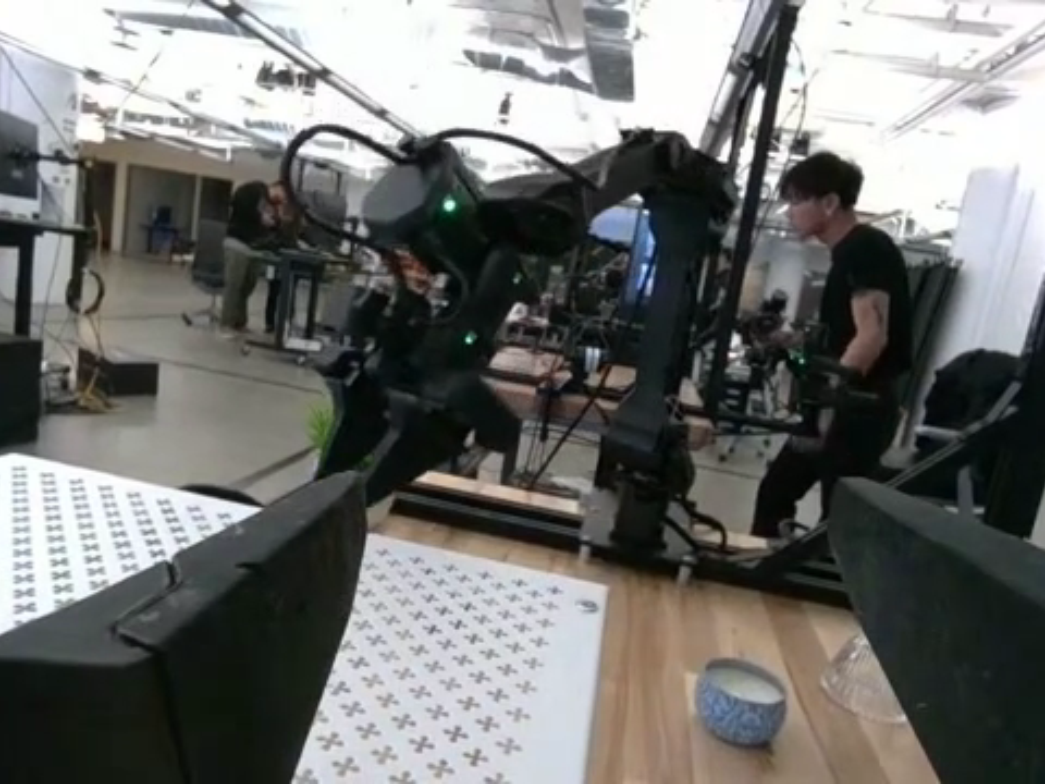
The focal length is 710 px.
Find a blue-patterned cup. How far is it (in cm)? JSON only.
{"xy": [741, 695], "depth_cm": 47.7}
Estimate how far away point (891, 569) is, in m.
0.091
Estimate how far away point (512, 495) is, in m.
0.894
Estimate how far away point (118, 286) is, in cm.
508.8
